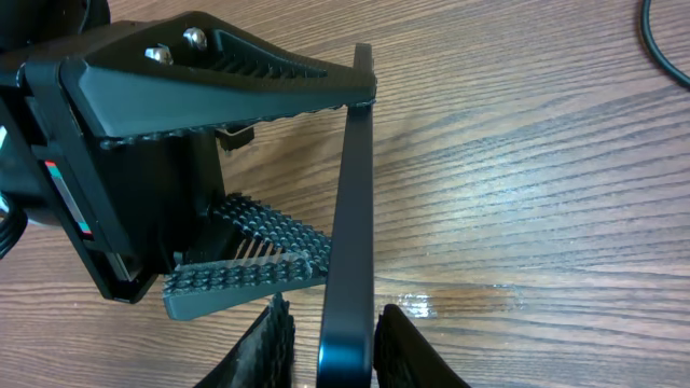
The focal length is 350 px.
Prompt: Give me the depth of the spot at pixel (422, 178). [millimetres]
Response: 269 mm

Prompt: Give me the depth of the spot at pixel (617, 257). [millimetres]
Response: 217 mm

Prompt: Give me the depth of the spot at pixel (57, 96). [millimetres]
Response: 87 mm

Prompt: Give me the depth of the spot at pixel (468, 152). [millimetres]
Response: 261 mm

